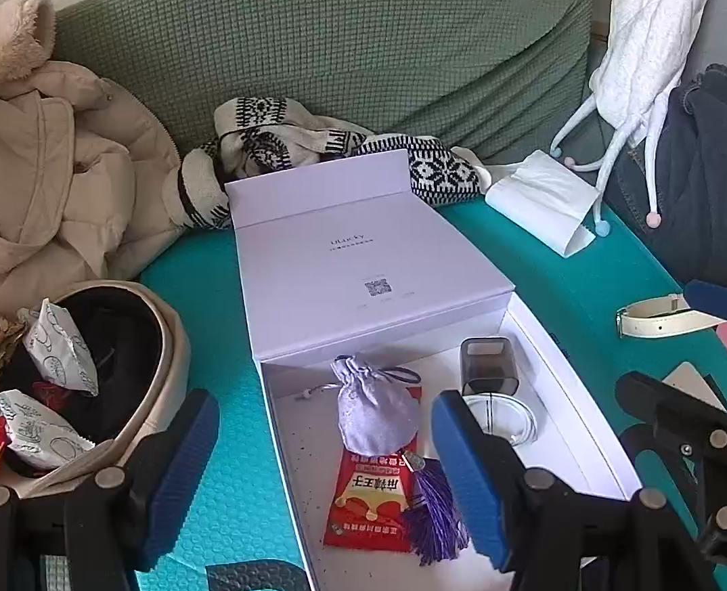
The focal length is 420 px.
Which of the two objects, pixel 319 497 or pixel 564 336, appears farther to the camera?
pixel 564 336

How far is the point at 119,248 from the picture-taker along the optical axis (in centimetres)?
42.3

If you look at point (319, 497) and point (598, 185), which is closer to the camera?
point (319, 497)

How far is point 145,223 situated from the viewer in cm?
43.4

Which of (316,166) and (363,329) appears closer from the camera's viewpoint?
(363,329)

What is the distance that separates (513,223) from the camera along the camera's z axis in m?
0.506

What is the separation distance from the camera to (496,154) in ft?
2.174

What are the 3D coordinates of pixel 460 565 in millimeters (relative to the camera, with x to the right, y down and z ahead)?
(71, 187, 240)

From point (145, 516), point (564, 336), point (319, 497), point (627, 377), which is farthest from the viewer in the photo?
point (564, 336)

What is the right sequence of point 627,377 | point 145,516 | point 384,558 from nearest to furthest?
point 145,516
point 627,377
point 384,558

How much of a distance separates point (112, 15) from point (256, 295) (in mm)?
389

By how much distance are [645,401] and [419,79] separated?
0.538 metres

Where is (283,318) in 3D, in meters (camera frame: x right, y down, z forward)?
(-0.064, 0.019, 0.330)

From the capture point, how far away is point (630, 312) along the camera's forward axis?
0.370 meters

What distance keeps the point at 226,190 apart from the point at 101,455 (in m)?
0.312

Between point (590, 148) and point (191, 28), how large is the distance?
674 mm

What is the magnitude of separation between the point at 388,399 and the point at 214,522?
0.525 feet

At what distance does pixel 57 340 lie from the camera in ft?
0.899

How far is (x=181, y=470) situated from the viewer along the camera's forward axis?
0.081 metres

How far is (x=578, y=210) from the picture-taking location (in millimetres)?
461

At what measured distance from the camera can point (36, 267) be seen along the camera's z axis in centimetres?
32.2

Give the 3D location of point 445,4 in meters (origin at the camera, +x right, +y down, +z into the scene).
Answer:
(0.121, -0.393, 0.459)

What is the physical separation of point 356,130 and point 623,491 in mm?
512
